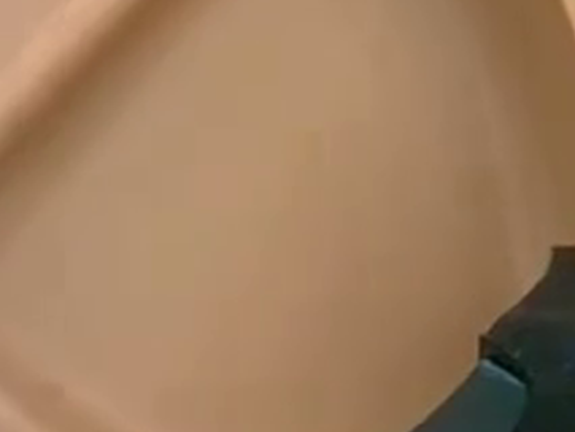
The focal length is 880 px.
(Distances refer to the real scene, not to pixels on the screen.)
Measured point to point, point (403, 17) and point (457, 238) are 0.032 m apart.
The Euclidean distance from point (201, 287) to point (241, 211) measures 0.012 m.
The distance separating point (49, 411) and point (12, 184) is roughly 0.032 m.
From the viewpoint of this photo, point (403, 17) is 0.120 m away.
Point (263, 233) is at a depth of 0.128 m.
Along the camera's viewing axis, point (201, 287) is 0.130 m out.
